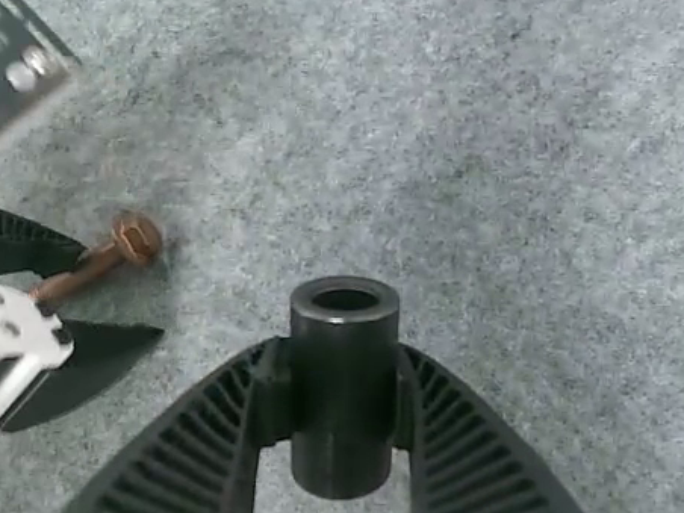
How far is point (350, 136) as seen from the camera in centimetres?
25.2

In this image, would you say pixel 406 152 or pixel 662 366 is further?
pixel 406 152

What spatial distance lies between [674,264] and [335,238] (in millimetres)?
113

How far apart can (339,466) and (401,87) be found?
163 millimetres

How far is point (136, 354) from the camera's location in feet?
0.757

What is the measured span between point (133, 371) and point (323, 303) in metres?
0.145

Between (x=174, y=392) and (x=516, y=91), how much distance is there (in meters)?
0.161

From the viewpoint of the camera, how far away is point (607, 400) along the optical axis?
0.674 feet

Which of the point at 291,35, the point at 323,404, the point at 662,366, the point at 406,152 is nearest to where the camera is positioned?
the point at 323,404

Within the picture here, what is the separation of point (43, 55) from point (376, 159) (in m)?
0.133

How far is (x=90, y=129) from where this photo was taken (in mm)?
285

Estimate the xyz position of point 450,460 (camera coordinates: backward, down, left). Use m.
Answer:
(-0.099, 0.030, -0.016)

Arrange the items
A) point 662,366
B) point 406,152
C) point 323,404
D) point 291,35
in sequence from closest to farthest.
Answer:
point 323,404 < point 662,366 < point 406,152 < point 291,35

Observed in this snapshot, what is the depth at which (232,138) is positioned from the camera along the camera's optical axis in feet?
0.871

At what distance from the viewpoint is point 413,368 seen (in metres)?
0.125

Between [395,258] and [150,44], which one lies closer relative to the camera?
[395,258]

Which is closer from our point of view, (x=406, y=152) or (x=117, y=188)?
(x=406, y=152)

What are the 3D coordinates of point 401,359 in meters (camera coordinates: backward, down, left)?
(-0.128, 0.019, -0.011)

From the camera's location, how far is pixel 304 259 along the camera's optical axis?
0.244 m

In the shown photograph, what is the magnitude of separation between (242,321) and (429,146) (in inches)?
3.60

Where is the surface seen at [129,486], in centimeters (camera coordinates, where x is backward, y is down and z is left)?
(-9.1, 3.0, 2.8)

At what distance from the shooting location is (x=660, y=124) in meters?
0.224

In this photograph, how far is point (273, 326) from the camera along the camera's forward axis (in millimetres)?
241
